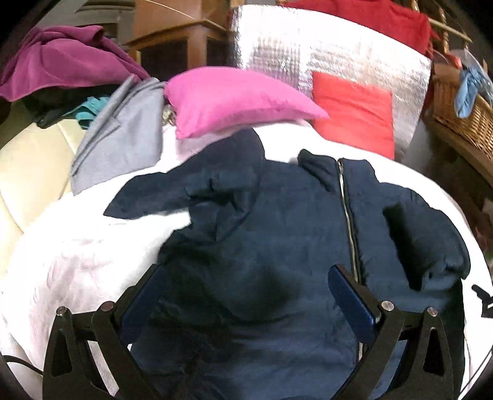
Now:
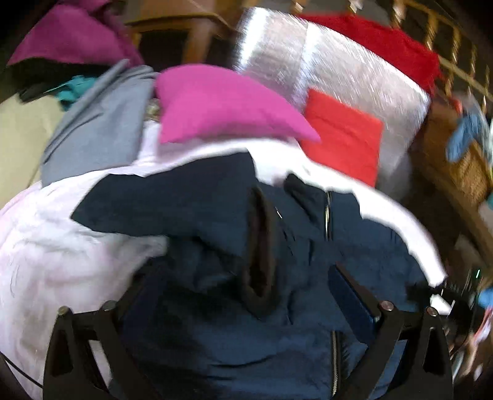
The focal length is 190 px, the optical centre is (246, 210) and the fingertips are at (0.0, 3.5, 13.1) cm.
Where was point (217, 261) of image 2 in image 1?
[233, 227]
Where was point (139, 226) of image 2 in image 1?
[165, 209]
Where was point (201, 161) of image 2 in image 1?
[211, 145]
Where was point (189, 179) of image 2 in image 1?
[202, 161]
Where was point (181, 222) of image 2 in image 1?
[199, 198]
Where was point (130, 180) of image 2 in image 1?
[154, 177]
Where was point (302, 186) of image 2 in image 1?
[311, 157]
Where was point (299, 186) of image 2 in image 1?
[309, 157]
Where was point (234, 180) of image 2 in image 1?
[243, 154]
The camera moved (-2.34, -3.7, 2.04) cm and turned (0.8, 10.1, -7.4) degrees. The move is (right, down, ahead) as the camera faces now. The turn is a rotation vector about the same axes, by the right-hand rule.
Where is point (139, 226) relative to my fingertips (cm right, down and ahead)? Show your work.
Match in image 1: (165, 209)
Lens distortion: too large to triangulate
Depth by eye ≈ 17.9 cm
Right of the camera ≈ -11.4 cm
Down from the camera ≈ 1.7 cm
From the fingertips = (right, down, depth) - fingertips = (-11.4, 1.7, 17.9) - (0.0, 3.5, 13.1) = (-11.4, -1.8, 4.8) cm
Between the fingers? no
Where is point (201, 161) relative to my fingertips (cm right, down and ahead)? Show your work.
Match in image 1: (211, 145)
Lens distortion: too large to triangulate
Depth by eye ≈ 22.6 cm
Right of the camera ≈ -5.6 cm
Down from the camera ≈ -6.2 cm
From the fingertips = (right, down, depth) - fingertips = (-5.6, -6.2, 22.6) - (0.0, 3.5, 13.1) = (-5.6, -9.7, 9.5) cm
Between the fingers? no
